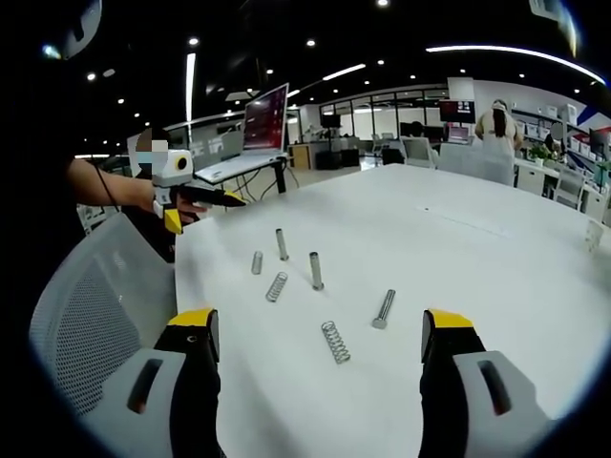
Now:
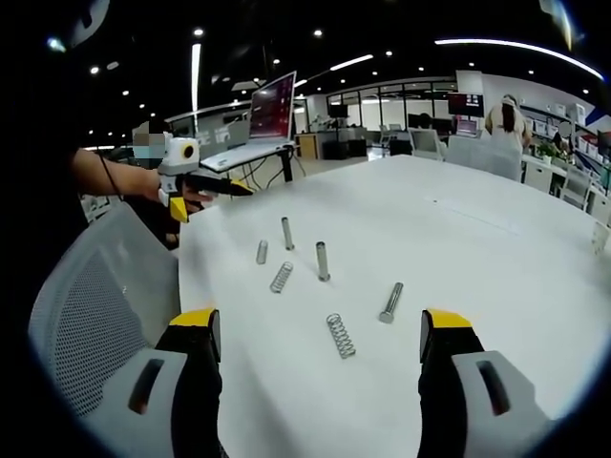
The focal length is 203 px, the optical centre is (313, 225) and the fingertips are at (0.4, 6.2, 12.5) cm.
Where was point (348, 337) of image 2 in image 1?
[343, 343]
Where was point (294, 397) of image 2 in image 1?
[292, 402]
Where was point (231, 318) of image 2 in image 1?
[228, 327]
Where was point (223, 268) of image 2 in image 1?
[218, 279]
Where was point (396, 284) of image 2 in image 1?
[389, 291]
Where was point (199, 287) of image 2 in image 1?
[194, 297]
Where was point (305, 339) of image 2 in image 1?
[301, 346]
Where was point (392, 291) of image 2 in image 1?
[385, 298]
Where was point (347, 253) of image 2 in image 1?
[340, 262]
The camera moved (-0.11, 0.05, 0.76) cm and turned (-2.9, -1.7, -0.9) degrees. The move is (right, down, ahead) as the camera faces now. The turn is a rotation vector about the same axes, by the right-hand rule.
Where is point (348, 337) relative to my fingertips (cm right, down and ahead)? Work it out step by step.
In image 1: (343, 343)
Lens distortion: too large to triangulate
Depth ~ 18.8 cm
Right of the camera ~ 3.7 cm
Down from the camera ~ 11.7 cm
From the fingertips = (right, down, depth) - fingertips = (3.7, 11.7, 18.8) - (0.4, 6.2, 12.5) = (3.3, 5.5, 6.3) cm
Between the fingers? no
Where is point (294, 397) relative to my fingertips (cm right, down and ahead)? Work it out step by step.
In image 1: (292, 402)
Lens distortion: too large to triangulate
Depth ~ 13.2 cm
Right of the camera ~ -1.7 cm
Down from the camera ~ 15.3 cm
From the fingertips = (right, down, depth) - fingertips = (-1.7, 15.3, 13.2) - (0.4, 6.2, 12.5) = (-2.1, 9.1, 0.7) cm
Between the fingers? no
